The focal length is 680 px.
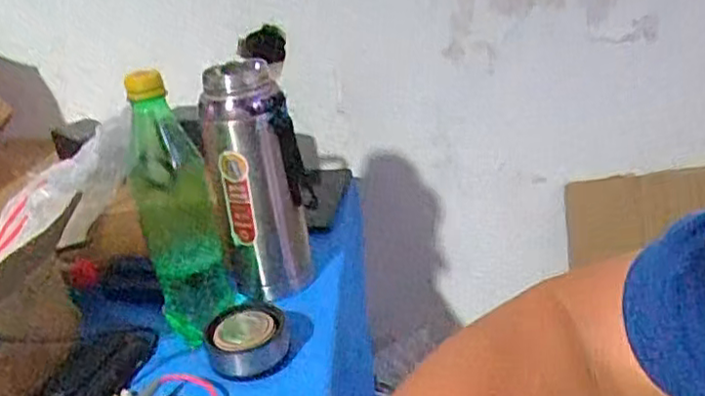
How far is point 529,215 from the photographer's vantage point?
1126 mm

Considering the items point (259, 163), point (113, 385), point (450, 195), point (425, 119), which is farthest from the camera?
point (450, 195)

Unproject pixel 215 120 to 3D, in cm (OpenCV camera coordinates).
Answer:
(-11.9, -6.8, 59.5)

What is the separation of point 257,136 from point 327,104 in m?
0.341

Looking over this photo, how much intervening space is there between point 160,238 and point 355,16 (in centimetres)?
27.2

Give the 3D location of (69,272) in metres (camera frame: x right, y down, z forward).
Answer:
(-0.279, 0.074, 0.673)

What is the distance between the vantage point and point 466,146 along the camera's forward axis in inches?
37.79

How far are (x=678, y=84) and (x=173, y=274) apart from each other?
30.51 inches

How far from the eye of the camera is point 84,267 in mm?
679

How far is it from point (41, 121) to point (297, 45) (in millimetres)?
387

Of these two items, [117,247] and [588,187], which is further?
[588,187]

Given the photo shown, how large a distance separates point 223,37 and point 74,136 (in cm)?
23.2

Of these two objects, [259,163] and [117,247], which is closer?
[259,163]

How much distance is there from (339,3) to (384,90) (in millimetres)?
192

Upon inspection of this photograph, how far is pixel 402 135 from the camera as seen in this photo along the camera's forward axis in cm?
93.7

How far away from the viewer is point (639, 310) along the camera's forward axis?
1.003 ft

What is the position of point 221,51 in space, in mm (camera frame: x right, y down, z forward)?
(-176, -197, 917)

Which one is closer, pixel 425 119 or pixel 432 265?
pixel 425 119

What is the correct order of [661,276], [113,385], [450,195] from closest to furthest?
[661,276]
[113,385]
[450,195]

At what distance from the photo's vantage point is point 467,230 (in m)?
1.095

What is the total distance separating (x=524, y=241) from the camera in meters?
1.157

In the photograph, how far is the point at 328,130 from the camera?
0.985m

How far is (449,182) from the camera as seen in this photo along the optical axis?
1.021 meters
